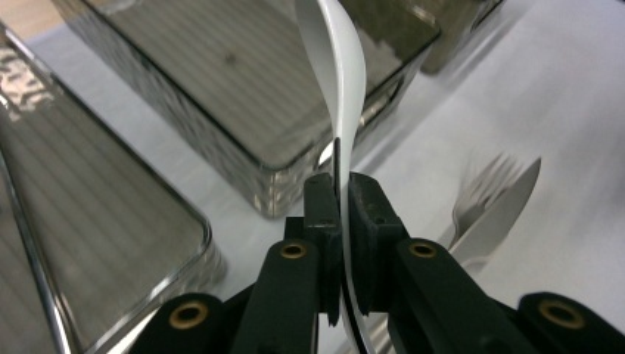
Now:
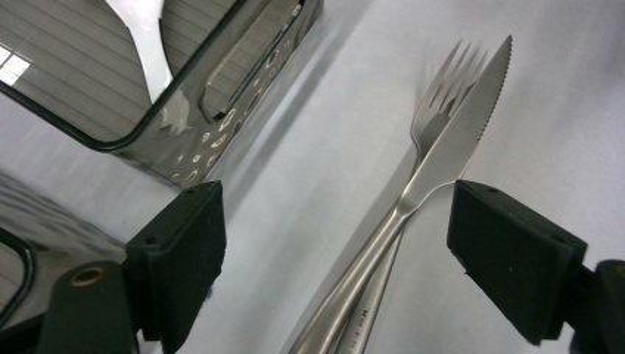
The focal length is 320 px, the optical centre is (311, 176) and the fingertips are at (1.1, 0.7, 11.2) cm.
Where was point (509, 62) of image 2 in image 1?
[537, 177]
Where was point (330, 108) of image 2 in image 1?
[393, 180]
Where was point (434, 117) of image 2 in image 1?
[472, 206]
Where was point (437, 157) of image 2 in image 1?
[473, 236]
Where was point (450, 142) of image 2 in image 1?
[485, 228]
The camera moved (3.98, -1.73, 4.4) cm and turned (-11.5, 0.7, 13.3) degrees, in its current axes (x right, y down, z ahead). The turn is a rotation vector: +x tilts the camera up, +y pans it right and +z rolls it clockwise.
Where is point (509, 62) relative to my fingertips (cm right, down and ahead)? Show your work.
Same point in image 1: (537, 177)
Lens distortion: small
Corrected for the turn = (537, 177) rotated by (11.5, -0.7, -13.3) degrees = (526, 59)
Parallax in x = 526 - 509 = 17 px
Pixels from centre = 526 - 311 = 215 px
Depth = (focal length · move right - pixels from centre · move ahead) / parallax = (320 · 3.98 - 215 · 4.4) / 17 = (1273.6 - 946) / 17 = 327.6 / 17 = 19.3 cm
Right of the camera ≈ 12.1 cm
Down from the camera ≈ -7.0 cm
From the fingertips = (right, down, depth) - fingertips = (12.1, -7.0, 19.3) - (1.1, 0.7, 11.2) = (11.0, -7.7, 8.1) cm
Between the fingers? no
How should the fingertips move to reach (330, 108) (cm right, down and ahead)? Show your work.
Same point in image 1: (393, 180)
Lens distortion: small
Corrected for the turn = (393, 180) rotated by (11.5, -0.7, -13.3) degrees = (382, 97)
Parallax in x = 382 - 330 = 52 px
Pixels from centre = 382 - 311 = 71 px
Depth = (focal length · move right - pixels from centre · move ahead) / parallax = (320 · 3.98 - 71 · 4.4) / 52 = (1273.6 - 312.4) / 52 = 961.2 / 52 = 18.5 cm
Right of the camera = (x - centre x) · depth / focal length = (330 - 311) · 18.5 / 320 = 1.1 cm
Down from the camera = (y - centre y) · depth / focal length = (108 - 176) · 18.5 / 320 = -3.9 cm
From the fingertips = (right, down, depth) - fingertips = (1.1, -3.9, 18.5) - (1.1, 0.7, 11.2) = (0.0, -4.6, 7.3) cm
Between the fingers? no
